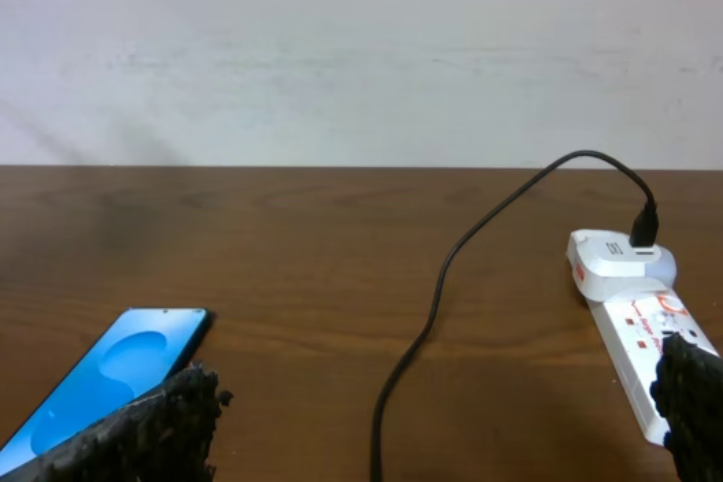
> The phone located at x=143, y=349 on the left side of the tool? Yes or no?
yes
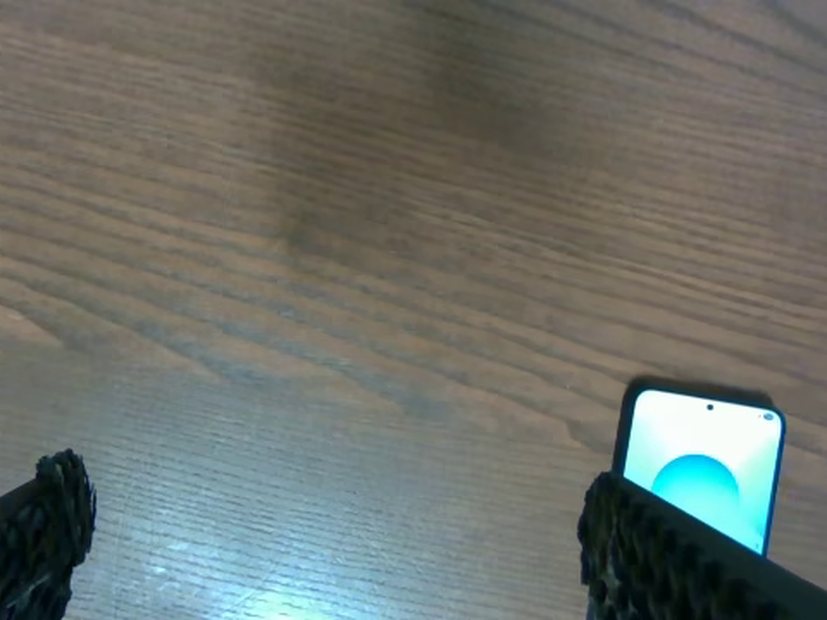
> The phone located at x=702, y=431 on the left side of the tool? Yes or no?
no
